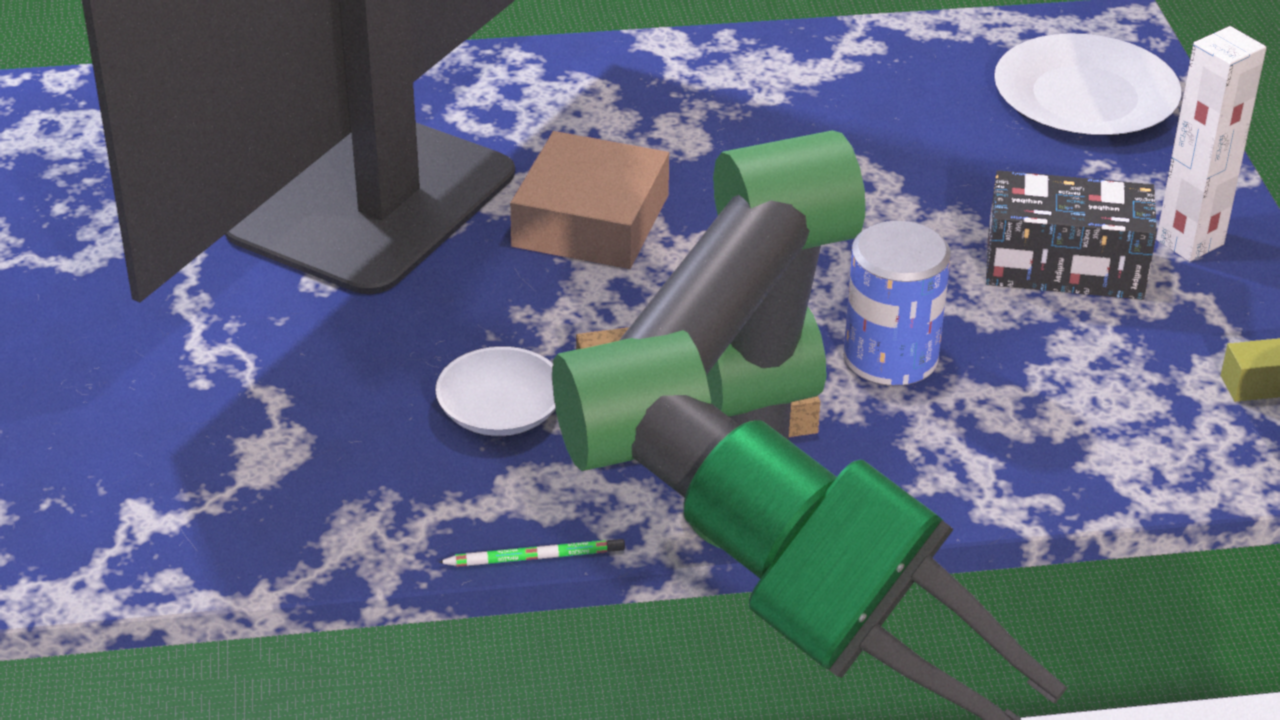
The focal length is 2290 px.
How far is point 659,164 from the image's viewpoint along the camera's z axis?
191.6 cm

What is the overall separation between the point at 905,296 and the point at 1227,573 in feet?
3.647

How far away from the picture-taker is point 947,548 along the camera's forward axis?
1.634 m

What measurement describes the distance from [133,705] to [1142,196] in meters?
1.259

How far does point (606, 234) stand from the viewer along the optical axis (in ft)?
6.113

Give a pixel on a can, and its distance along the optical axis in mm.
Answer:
(896,302), 1711 mm

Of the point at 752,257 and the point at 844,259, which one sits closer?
the point at 752,257

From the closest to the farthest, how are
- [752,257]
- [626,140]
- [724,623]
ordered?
[752,257]
[626,140]
[724,623]

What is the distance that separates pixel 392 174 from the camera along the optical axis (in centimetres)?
190.1

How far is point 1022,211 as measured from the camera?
183.1 centimetres

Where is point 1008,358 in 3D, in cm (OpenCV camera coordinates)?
(28.9, -0.1, 179.6)

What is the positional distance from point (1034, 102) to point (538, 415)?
2.009 feet

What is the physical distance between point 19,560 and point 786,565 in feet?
2.067

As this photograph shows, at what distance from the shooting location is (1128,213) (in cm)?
183.0

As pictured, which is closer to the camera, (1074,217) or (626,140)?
(1074,217)

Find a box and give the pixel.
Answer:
(1210, 142)

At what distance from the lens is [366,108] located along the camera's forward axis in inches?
72.62

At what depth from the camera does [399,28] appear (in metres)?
1.834

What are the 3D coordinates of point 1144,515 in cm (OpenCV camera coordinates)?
(36.6, 11.3, 165.9)
